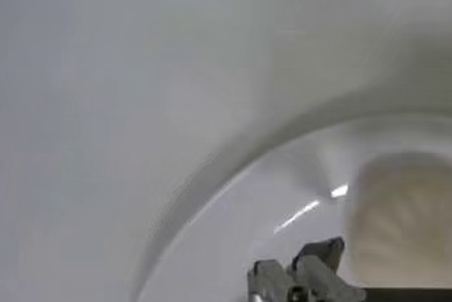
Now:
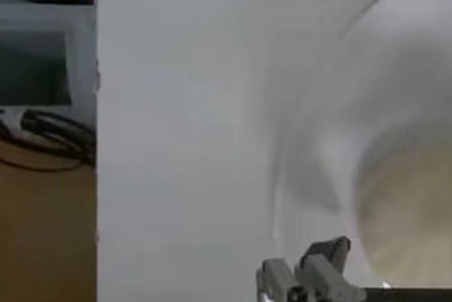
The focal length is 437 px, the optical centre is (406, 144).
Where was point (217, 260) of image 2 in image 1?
out of view
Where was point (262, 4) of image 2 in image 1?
[122, 157]
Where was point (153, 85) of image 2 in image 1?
out of view
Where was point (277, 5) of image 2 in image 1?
[137, 159]
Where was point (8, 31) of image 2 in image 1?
out of view
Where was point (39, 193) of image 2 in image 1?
out of view
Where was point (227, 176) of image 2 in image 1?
out of view
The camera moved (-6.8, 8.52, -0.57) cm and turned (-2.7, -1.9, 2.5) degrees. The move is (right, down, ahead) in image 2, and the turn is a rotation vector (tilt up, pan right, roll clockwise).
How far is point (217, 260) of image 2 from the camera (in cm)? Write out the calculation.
Match in image 1: out of view, so can't triangulate
Depth by eye ≈ 25.5 cm
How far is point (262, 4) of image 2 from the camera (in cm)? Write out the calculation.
Match in image 1: (122, 157)
Lens distortion: small
Without the rotation = (122, 157) rotated by (2.7, 1.9, -2.5) degrees = (143, 148)
Shift in y = 148 - 4 = 144 px
Pixels from centre = 148 - 144 = 4 px
Depth = (focal length × move down - pixels from centre × move ahead) / shift = (437 × 8.52 - 4 × (-0.57)) / 144 = (3723.24 - (-2.28)) / 144 = 3725.52 / 144 = 25.9 cm
